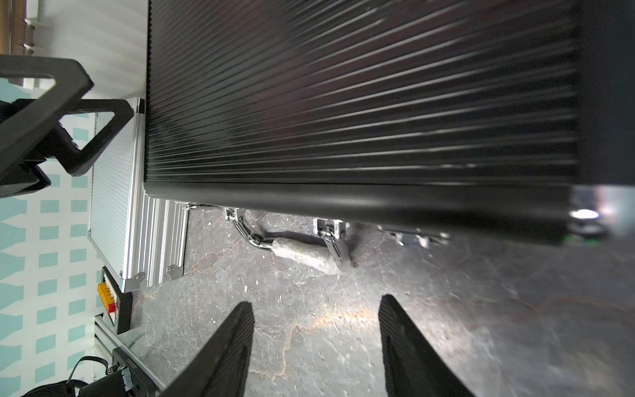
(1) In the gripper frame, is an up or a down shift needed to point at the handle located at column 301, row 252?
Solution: down
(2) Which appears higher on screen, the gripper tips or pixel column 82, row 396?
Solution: the gripper tips
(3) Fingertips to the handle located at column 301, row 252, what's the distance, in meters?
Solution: roughly 0.074 m
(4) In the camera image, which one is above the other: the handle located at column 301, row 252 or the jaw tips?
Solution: the handle located at column 301, row 252
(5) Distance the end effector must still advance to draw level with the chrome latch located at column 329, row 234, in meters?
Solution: roughly 0.068 m
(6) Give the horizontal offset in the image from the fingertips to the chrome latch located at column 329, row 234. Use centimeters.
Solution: right: 1.1 cm
